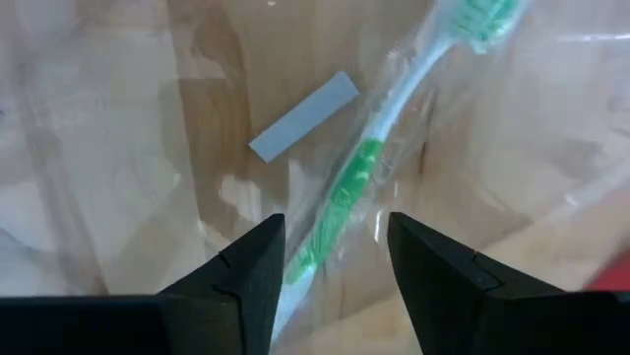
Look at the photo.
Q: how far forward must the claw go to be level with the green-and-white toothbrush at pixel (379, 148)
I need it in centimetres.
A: 1.1 centimetres
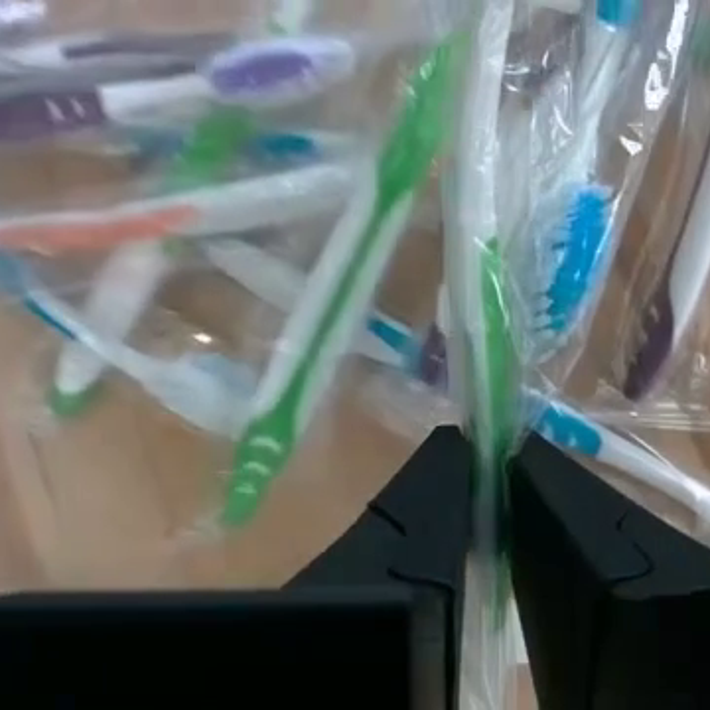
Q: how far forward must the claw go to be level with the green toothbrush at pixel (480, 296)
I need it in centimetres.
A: 2.8 centimetres
